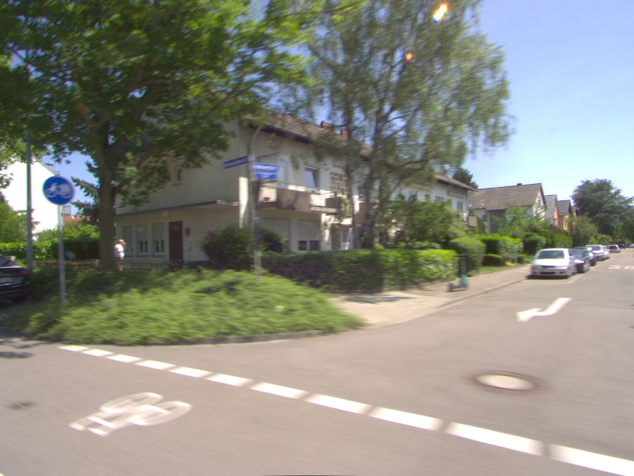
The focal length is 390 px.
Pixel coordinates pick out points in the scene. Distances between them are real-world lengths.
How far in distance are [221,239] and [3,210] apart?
21.8 m

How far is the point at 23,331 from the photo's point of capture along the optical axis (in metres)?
7.20

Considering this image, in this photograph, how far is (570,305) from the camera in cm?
1077

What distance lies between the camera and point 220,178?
17.7m

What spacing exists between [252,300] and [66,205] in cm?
434

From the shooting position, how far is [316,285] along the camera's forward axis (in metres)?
12.1

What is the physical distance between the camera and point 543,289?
587 inches

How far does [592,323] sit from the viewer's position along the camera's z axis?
819 centimetres

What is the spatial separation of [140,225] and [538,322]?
20788 mm

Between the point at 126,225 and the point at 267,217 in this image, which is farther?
the point at 126,225

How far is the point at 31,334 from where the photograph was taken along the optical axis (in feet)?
23.2

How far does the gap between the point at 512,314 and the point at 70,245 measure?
22.7 meters

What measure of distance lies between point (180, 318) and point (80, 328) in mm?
1754

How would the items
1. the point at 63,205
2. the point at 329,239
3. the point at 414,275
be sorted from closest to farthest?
the point at 63,205, the point at 414,275, the point at 329,239

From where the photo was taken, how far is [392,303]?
10.8m

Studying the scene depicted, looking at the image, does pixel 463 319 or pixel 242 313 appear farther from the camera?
pixel 463 319

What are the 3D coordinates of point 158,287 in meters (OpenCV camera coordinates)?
(-3.57, 1.07, 8.61)

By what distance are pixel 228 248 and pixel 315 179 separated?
31.6 feet

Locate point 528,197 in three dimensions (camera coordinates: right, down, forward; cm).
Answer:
(3064, -558, 5752)

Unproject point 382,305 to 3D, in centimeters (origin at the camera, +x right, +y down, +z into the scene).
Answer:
(175, 174, 1050)

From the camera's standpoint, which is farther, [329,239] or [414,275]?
[329,239]

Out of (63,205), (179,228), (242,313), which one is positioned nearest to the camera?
(242,313)

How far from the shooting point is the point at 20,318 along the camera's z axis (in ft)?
26.0
